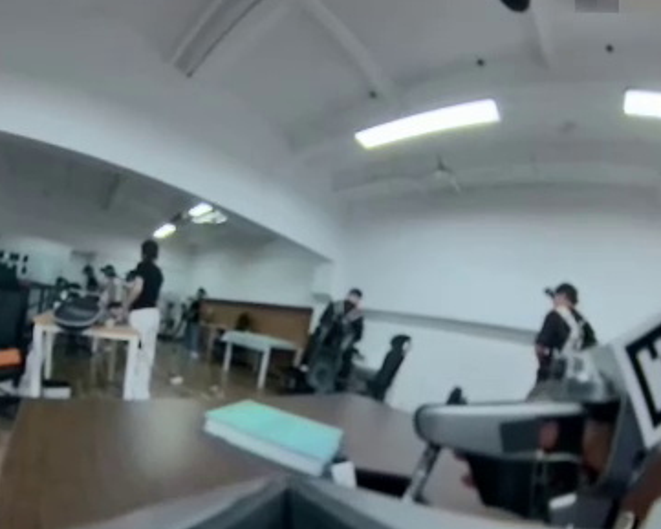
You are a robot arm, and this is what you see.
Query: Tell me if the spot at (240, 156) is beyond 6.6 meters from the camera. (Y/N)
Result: N
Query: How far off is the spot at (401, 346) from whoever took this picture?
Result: 235.0 centimeters
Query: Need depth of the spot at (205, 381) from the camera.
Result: 326.3 centimeters
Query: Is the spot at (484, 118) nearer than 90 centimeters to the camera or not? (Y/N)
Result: N
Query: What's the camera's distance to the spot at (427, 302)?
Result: 333.1 centimeters
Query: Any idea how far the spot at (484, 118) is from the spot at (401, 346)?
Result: 196.0 centimeters
